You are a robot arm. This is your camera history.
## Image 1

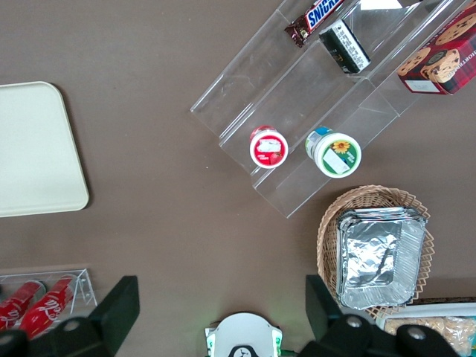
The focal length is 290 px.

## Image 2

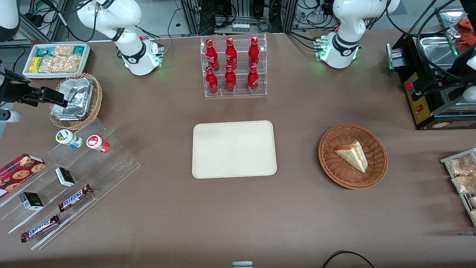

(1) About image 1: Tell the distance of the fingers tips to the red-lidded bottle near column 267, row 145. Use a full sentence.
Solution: Distance from the claw tips to the red-lidded bottle near column 267, row 145 is estimated at 27.8 cm.
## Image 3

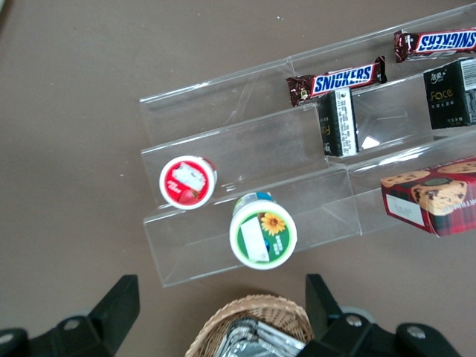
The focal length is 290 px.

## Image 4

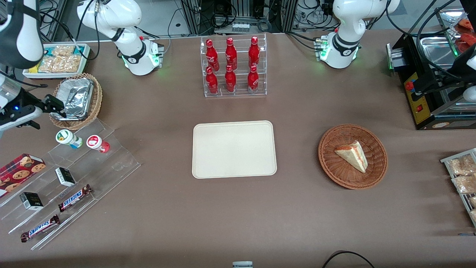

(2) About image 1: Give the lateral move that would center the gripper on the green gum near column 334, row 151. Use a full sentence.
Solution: The side-to-side move that centers the gripper on the green gum near column 334, row 151 is 12.3 cm right.
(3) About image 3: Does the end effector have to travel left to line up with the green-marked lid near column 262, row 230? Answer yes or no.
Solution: no
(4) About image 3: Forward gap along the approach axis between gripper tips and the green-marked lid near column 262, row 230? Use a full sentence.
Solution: Only counting the approach direction, the green-marked lid near column 262, row 230 is forward of the fingertip plane by 7.8 cm.
